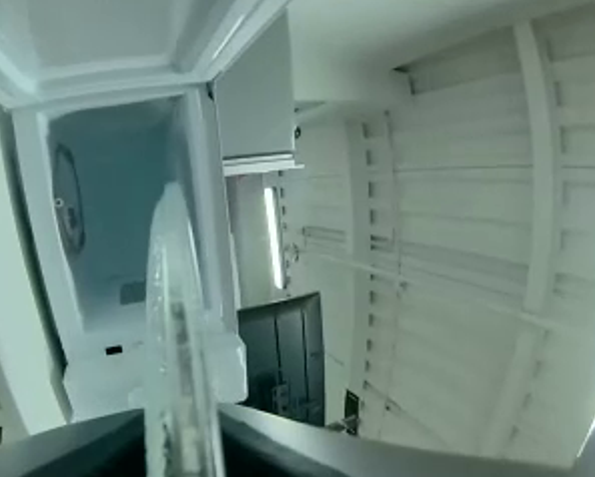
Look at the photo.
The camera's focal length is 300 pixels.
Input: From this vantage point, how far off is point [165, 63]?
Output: Approx. 0.25 m.
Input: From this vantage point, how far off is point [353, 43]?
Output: Approx. 1.50 m.
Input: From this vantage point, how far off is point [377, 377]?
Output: Approx. 3.25 m.
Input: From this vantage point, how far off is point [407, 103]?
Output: Approx. 2.37 m.
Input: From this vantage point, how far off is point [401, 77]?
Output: Approx. 2.25 m.
